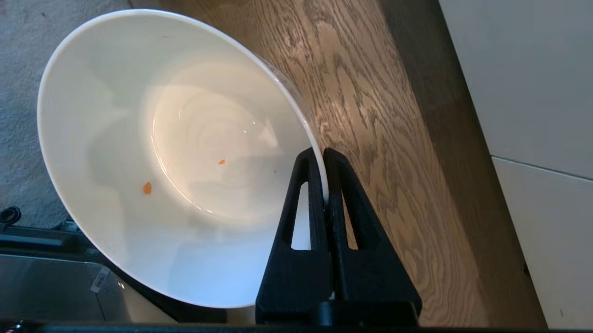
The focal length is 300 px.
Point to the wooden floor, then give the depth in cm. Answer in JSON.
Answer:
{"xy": [370, 115], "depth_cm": 60.8}

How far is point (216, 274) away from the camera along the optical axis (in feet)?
0.51

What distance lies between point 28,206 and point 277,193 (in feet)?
2.26

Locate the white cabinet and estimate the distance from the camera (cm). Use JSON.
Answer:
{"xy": [533, 92], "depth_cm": 37.8}

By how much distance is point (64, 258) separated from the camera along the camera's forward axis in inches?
14.77

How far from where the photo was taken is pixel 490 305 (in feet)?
2.32

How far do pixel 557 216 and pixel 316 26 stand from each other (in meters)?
0.51

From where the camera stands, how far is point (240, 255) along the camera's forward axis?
0.540ft

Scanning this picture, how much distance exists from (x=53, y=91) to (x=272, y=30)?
1.686 feet

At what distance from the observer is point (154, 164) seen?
165 mm

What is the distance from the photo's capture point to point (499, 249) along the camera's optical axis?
682 mm

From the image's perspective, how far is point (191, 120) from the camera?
0.518 ft

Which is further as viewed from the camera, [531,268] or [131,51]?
[531,268]

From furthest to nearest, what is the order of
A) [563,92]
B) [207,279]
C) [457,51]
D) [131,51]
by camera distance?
[457,51] > [563,92] > [207,279] > [131,51]

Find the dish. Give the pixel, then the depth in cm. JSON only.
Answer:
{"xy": [139, 139], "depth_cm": 15.6}

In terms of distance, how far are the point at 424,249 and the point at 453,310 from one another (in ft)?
0.57

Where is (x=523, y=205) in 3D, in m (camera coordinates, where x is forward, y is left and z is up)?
(0.499, -0.382, -0.061)

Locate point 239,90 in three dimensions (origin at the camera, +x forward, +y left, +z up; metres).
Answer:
(0.146, 0.028, 0.038)

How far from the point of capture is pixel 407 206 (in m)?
0.65

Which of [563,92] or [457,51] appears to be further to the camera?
[457,51]
